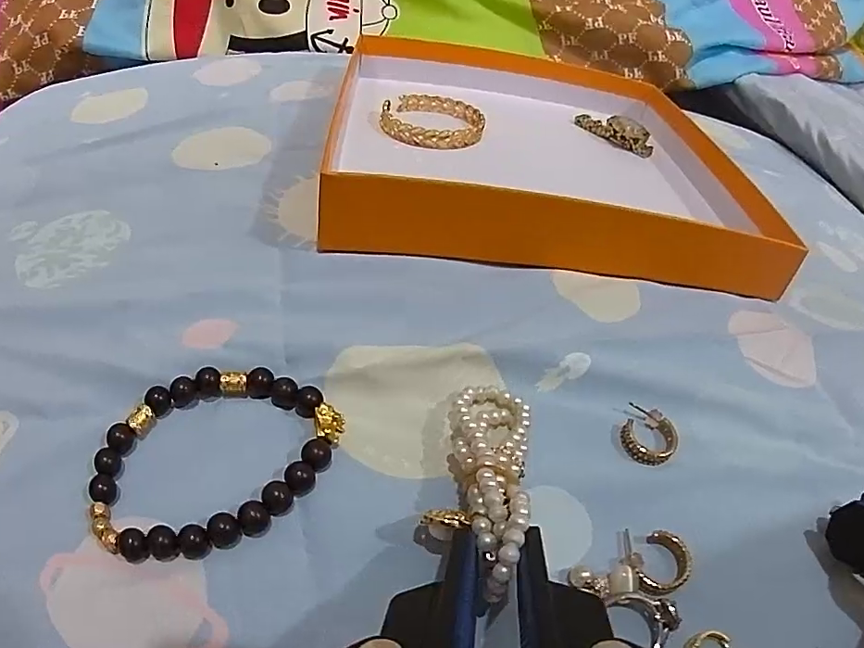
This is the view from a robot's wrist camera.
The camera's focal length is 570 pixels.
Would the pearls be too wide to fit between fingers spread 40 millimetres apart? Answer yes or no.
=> No.
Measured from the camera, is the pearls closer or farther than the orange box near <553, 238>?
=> Closer.
